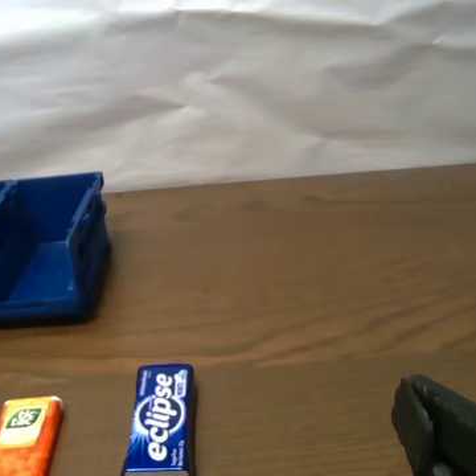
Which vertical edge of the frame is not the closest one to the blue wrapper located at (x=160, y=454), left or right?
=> Right.
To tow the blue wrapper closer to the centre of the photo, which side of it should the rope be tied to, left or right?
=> Right.
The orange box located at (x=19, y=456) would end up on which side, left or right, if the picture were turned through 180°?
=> Right.
